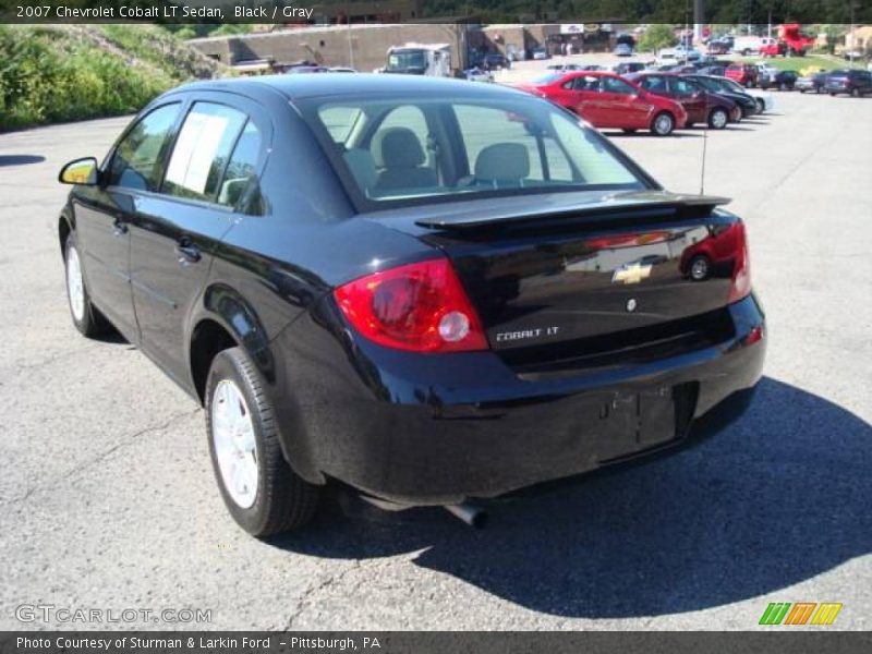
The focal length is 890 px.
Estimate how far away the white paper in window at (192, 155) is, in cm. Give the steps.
Opposite edges: (219, 106), (189, 191)
Actual span ≈ 40.7 cm
Span in pixels = √((219 - 189)² + (191 - 106)²) = 90 px
Distance from the camera = focal length × actual span / span in pixels = 890 × 40.7 / 90 = 402.5 cm
